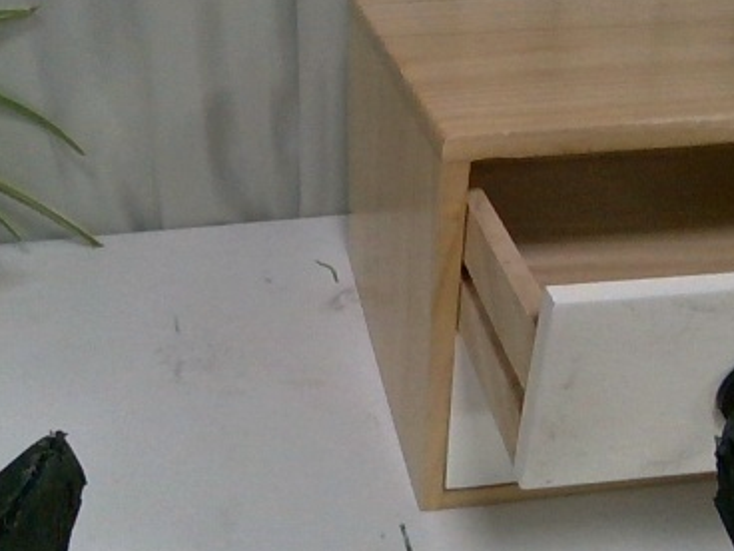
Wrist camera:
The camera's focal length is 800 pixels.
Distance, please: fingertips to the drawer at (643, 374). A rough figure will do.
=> 174 millimeters.
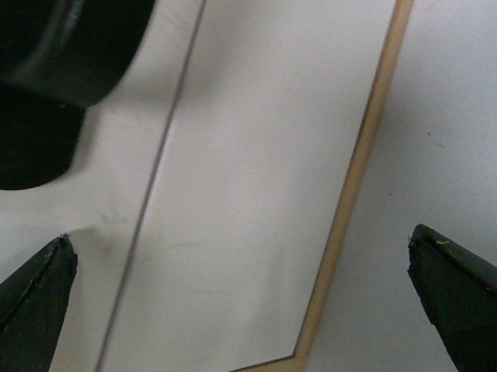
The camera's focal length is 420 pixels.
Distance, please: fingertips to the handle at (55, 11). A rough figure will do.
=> 63 millimeters.
